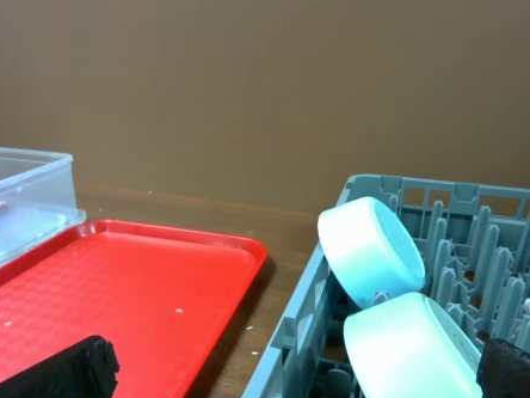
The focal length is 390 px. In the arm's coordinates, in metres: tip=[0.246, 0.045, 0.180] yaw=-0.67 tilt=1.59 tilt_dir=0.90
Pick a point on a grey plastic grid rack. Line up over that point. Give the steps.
Grey plastic grid rack: pixel (494, 233)
Going straight down, the gripper lands: below the image
Error right in the image: about 0.211 m
Error up in the image: about 0.291 m
Image right, in the arm's axes = (cos(yaw), sin(yaw)) = (cos(-0.67), sin(-0.67)) = (0.784, -0.621)
Image up, in the arm's axes = (-sin(yaw), cos(yaw)) = (0.621, 0.784)
Move = error right * image right + error up * image up = 0.211 * (0.784, -0.621) + 0.291 * (0.621, 0.784) = (0.346, 0.097) m
New position = tip + move = (0.246, 0.045) + (0.346, 0.097) = (0.592, 0.142) m
Length of the move = sqrt(0.346^2 + 0.097^2) = 0.359 m
Lined up to begin with (within 0.02 m)? 0.359 >= 0.02, so no
